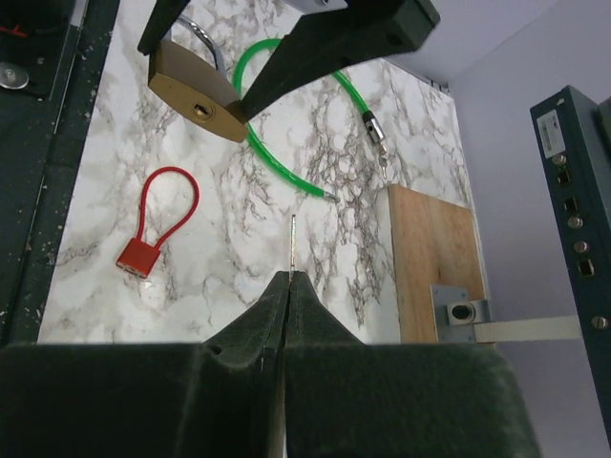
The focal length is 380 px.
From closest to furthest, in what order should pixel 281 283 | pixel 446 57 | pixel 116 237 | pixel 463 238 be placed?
pixel 281 283 → pixel 116 237 → pixel 463 238 → pixel 446 57

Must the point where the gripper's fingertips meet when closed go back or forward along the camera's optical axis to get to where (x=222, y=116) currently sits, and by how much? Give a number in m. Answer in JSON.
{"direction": "forward", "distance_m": 0.048}

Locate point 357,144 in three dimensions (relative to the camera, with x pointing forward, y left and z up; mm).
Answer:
(649, -86, 150)

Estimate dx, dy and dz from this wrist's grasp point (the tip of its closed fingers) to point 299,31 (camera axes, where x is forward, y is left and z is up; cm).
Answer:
(6.3, -0.1, 13.3)

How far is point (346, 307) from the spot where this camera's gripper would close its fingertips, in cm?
39.8

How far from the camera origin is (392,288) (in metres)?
0.594

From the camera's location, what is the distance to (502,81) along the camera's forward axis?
799mm

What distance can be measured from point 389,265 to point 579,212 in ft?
0.959

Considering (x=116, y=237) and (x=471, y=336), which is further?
(x=471, y=336)

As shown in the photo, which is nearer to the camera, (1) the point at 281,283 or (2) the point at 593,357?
(1) the point at 281,283

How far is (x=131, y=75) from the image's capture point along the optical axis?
45.6 cm

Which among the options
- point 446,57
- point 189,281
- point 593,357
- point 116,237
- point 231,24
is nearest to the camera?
point 593,357

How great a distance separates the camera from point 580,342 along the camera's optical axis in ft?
1.938

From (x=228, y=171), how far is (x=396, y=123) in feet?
1.275

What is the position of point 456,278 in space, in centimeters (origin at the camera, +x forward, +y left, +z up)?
(67.1, -26.7, -8.5)

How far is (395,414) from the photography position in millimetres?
30

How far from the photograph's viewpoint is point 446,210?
0.715 metres

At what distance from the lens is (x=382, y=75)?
0.755 meters

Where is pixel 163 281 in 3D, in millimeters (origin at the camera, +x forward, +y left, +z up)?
(407, 157, -54)

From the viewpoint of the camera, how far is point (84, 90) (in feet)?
1.397

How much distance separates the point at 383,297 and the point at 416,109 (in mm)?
431

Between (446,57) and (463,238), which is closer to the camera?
(463,238)

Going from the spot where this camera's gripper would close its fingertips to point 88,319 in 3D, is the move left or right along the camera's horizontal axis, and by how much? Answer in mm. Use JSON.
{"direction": "left", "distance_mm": 206}

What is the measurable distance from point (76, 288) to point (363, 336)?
362 millimetres

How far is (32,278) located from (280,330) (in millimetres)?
359

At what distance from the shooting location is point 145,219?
0.415m

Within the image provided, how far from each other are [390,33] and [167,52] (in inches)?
4.43
